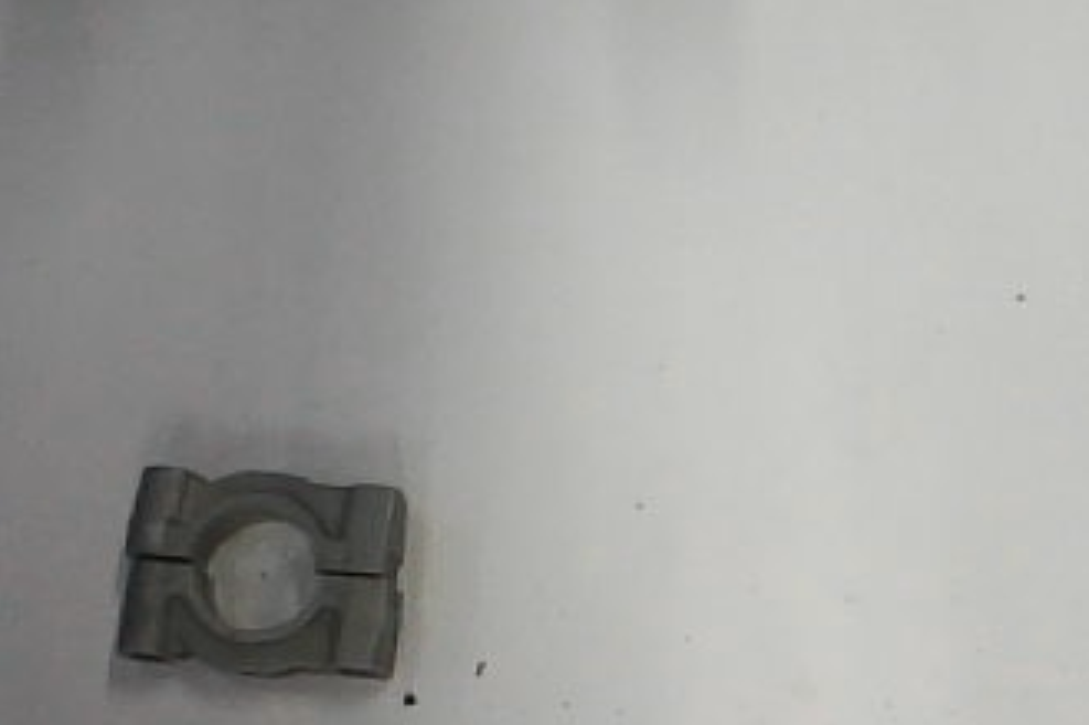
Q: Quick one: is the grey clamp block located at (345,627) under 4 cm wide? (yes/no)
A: no
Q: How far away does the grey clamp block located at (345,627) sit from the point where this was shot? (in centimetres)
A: 31.4
